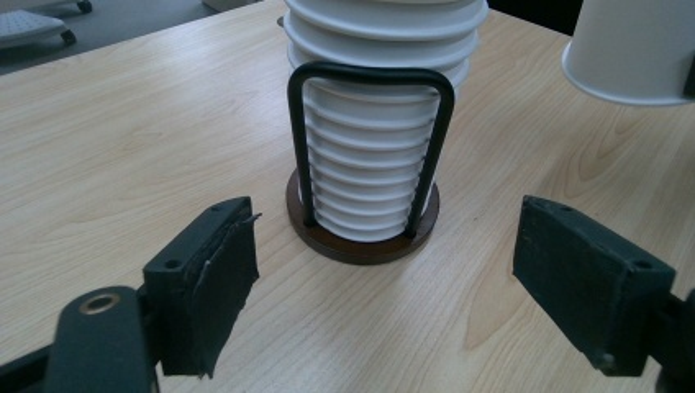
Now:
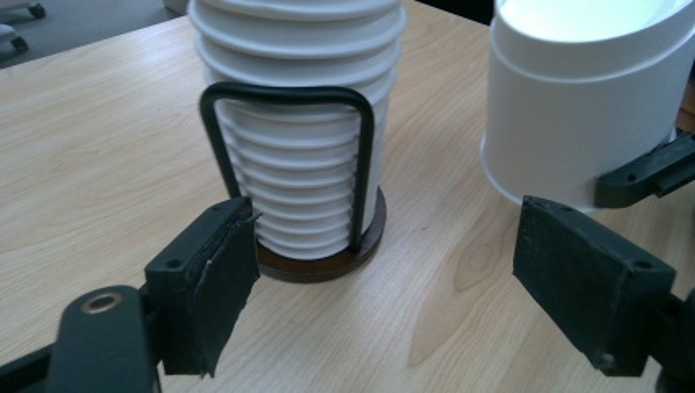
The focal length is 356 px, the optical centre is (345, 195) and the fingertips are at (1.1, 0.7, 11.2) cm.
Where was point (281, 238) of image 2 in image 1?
[342, 218]
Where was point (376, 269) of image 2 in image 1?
[429, 255]
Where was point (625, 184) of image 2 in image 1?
out of view
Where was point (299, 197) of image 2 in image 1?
[366, 178]
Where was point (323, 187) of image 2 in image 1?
[392, 169]
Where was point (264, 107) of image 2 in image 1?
[350, 86]
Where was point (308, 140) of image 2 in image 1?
[386, 120]
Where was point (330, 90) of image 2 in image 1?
[416, 72]
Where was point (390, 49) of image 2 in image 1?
[470, 37]
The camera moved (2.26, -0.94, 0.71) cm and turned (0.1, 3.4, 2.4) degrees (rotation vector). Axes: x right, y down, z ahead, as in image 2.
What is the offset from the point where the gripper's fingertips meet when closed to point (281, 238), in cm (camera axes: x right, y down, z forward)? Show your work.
In image 1: (342, 218)
Lens distortion: small
Corrected for the turn = (342, 218) rotated by (-0.1, -3.4, -2.4) degrees = (322, 219)
Disparity in x = 322 - 281 = 41 px
Pixels from centre = 322 - 345 = -23 px
Depth = (focal length × move right - pixels from centre × move ahead) / disparity = (356 × 2.26 - (-23) × 0.71) / 41 = (804.56 - (-16.33)) / 41 = 820.89 / 41 = 20.0 cm
Right of the camera = (x - centre x) × depth / focal length = (281 - 345) × 20.0 / 356 = -3.6 cm
Down from the camera = (y - centre y) × depth / focal length = (238 - 195) × 20.0 / 356 = 2.4 cm
From the fingertips = (right, down, depth) - fingertips = (-3.6, 2.4, 20.0) - (1.1, 0.7, 11.2) = (-4.7, 1.7, 8.8) cm
Between the fingers? no
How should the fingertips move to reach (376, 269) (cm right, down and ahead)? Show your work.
In image 1: (429, 255)
Lens distortion: small
Corrected for the turn = (429, 255) rotated by (-0.1, -3.4, -2.4) degrees = (409, 252)
Disparity in x = 409 - 376 = 33 px
Pixels from centre = 409 - 345 = 64 px
Depth = (focal length × move right - pixels from centre × move ahead) / disparity = (356 × 2.26 - 64 × 0.71) / 33 = (804.56 - 45.44) / 33 = 759.12 / 33 = 23.0 cm
Right of the camera = (x - centre x) × depth / focal length = (376 - 345) × 23.0 / 356 = 2.0 cm
Down from the camera = (y - centre y) × depth / focal length = (269 - 195) × 23.0 / 356 = 4.8 cm
From the fingertips = (right, down, depth) - fingertips = (2.0, 4.8, 23.0) - (1.1, 0.7, 11.2) = (0.9, 4.1, 11.8) cm
Between the fingers? no
